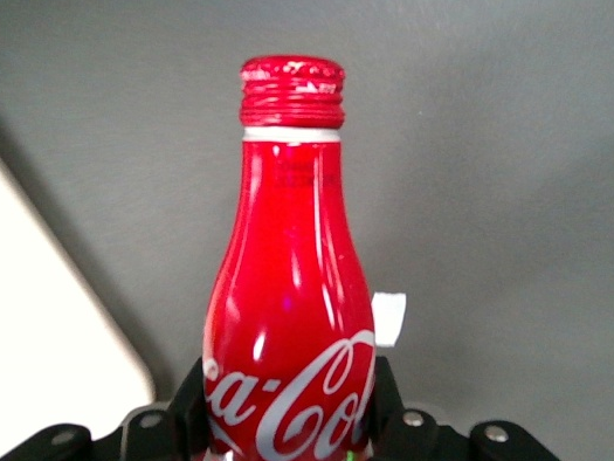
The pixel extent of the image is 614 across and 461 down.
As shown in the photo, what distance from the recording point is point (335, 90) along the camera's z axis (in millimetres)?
111

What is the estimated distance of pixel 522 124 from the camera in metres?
0.216

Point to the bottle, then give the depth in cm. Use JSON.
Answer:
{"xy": [287, 294], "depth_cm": 10.7}

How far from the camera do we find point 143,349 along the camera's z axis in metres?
0.253

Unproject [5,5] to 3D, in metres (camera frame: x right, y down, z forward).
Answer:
(-0.150, -0.112, 0.223)

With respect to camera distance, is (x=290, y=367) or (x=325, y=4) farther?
(x=325, y=4)

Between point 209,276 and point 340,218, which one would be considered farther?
point 209,276

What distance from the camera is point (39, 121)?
232 millimetres

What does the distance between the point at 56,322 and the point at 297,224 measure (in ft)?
0.671

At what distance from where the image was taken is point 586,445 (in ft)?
0.805

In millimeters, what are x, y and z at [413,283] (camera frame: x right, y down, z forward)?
(55, 28, 234)

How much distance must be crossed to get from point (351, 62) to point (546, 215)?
0.406ft

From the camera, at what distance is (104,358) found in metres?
0.253

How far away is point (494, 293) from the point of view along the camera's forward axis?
23.2 cm

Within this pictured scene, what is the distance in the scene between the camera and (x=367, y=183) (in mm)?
226

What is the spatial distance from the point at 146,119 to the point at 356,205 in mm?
114

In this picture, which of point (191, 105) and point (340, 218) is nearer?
point (340, 218)

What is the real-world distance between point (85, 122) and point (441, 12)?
0.605 ft
